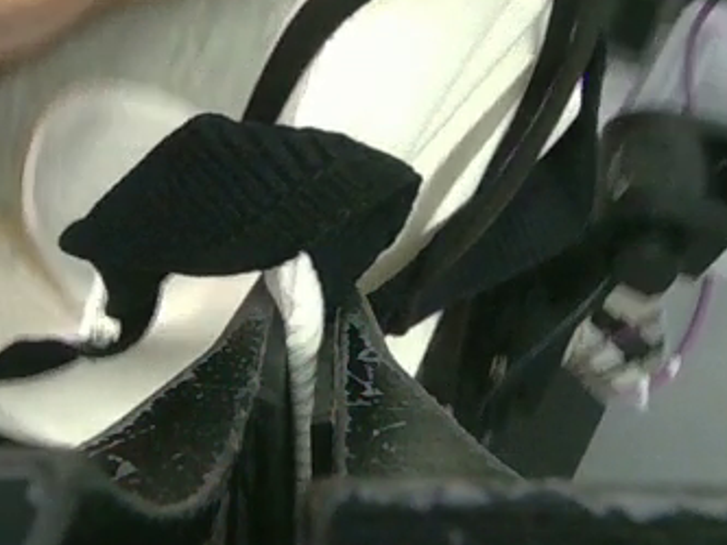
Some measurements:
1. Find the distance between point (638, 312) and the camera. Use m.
0.614
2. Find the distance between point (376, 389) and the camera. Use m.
0.098
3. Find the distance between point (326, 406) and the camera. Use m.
0.094
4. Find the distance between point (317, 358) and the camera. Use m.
0.108
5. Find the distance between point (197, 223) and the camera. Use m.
0.125
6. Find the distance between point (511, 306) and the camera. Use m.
0.554
